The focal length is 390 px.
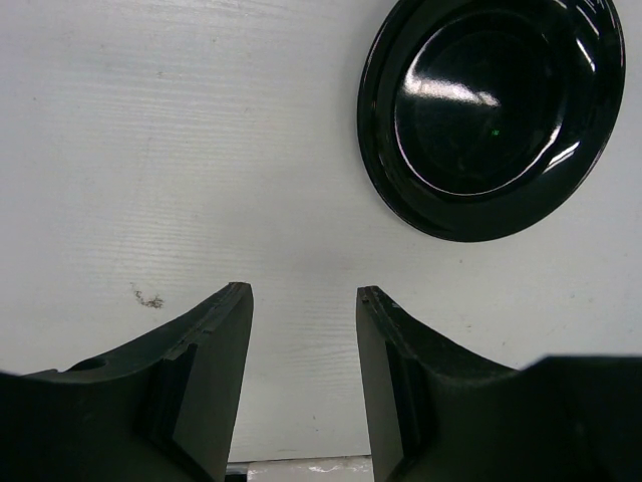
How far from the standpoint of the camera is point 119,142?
7.84 inches

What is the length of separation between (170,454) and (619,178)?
296mm

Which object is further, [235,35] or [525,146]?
[525,146]

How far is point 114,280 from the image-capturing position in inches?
8.91

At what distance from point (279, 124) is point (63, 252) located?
139 millimetres

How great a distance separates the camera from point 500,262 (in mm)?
260

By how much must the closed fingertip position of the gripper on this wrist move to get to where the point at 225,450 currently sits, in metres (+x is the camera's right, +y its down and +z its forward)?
(-0.021, 0.041, -0.038)

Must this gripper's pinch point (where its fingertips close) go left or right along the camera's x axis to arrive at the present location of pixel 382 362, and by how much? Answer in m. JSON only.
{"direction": "right", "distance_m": 0.021}

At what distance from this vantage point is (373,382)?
0.108 meters

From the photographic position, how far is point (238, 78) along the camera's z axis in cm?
19.6

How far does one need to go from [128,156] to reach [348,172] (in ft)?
0.385

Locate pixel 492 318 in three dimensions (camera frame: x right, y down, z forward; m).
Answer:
(0.124, 0.051, 0.277)

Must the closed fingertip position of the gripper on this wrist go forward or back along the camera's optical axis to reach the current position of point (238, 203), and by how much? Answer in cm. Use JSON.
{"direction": "forward", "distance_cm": 7.0}

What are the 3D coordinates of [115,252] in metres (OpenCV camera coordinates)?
(-0.114, 0.003, 0.220)

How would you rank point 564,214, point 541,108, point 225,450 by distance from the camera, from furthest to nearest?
point 564,214, point 541,108, point 225,450

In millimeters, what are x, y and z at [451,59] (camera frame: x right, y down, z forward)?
(71, -98, 204)

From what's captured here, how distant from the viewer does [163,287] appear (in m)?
0.232

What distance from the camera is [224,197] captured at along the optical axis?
0.217 meters

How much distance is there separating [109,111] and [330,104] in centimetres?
11.1

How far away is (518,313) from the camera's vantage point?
278 mm

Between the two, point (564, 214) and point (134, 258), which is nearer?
point (134, 258)

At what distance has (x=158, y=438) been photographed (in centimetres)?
6.5

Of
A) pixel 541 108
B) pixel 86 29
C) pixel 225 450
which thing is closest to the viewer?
pixel 225 450

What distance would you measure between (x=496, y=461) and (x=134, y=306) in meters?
0.231

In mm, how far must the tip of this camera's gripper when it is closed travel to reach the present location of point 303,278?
94

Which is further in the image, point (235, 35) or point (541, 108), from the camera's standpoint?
point (541, 108)

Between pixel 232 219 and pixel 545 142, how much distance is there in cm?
18.4
